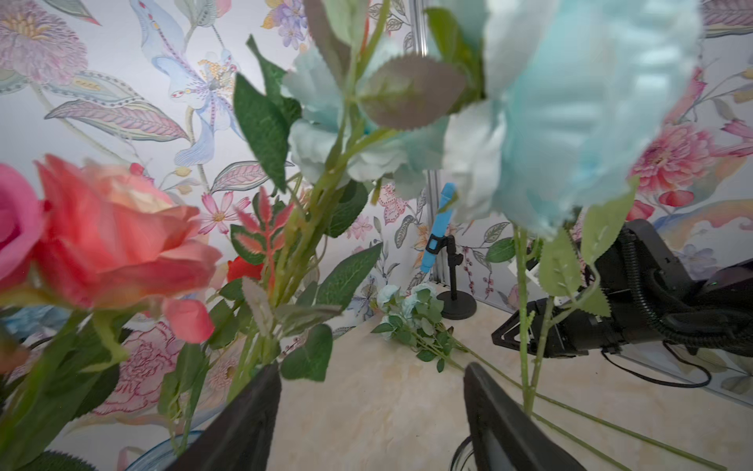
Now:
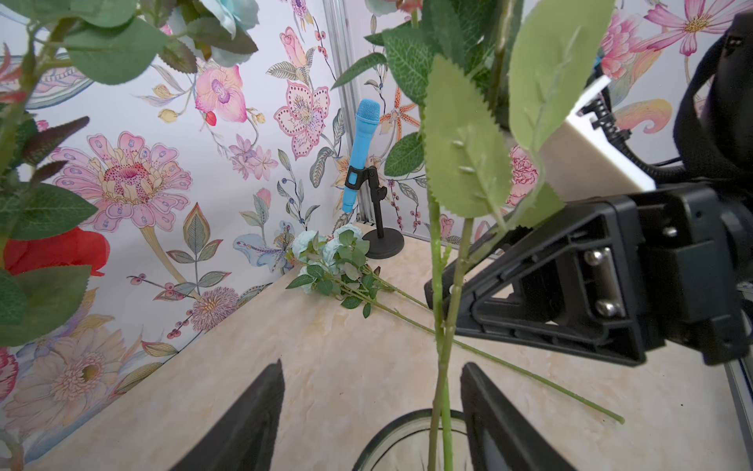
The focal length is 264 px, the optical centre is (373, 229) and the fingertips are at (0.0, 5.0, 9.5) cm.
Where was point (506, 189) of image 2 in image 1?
[577, 283]
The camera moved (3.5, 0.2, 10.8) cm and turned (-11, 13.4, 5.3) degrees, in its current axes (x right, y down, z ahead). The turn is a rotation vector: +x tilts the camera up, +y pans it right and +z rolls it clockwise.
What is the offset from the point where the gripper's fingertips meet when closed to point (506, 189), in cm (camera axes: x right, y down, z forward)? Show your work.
In image 1: (577, 283)
Lens distortion: small, but non-square pixels can throw off triangulation
Depth: about 8.9 cm
Right of the camera = (x - centre x) * depth / focal length = (506 - 373) * 8.9 / 264 = 4.5 cm
Down from the camera = (y - centre y) * depth / focal length = (189 - 229) * 8.9 / 264 = -1.3 cm
Offset = (right, down, depth) - fingertips = (4.5, -1.3, 8.9) - (0.0, 5.0, 9.5) = (4.5, -6.3, -0.6) cm
Between the fingers? no
